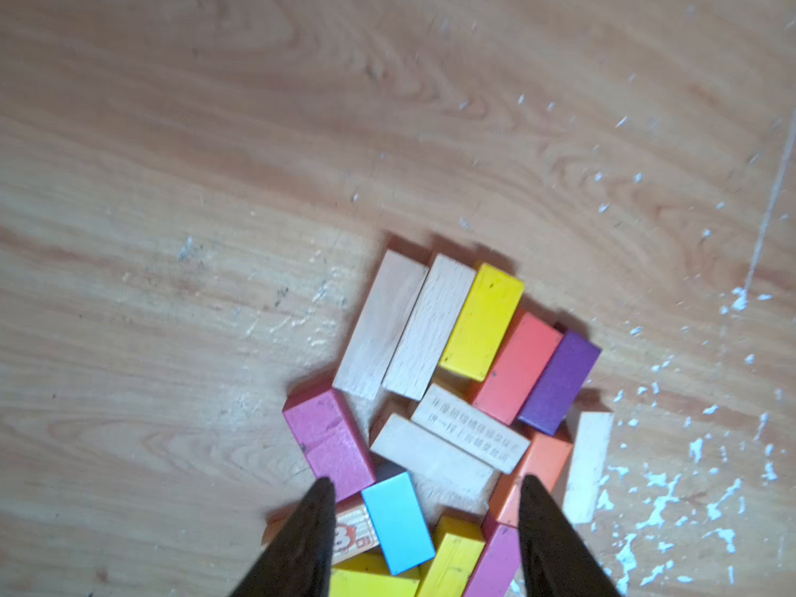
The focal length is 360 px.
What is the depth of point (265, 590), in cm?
6.2
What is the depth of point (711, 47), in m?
0.216
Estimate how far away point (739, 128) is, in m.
0.229
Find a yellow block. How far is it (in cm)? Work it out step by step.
Location: (497, 290)
Opposite edges: (460, 374), (504, 273)
Size in pixels = sqrt((504 - 460)^2 + (374 - 273)^2) = 110 px
Actual size: about 5.9 cm
Depth = focal length * actual size / size in pixels = 360 * 5.9 / 110 = 19.3 cm
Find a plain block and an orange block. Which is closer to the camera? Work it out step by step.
Plain block: at (400, 275), depth: about 19.4 cm
Orange block: at (497, 396), depth: about 21.5 cm
Depths: 19.4 < 21.5
Closer: plain block
